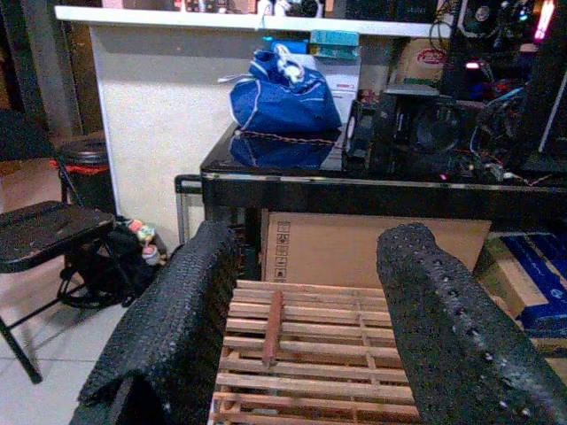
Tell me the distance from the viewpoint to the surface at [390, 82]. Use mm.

1193

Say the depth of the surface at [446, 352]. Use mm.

65

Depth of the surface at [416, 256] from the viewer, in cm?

8.2

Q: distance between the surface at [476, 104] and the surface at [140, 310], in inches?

38.4

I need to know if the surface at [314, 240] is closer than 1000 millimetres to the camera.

Yes.

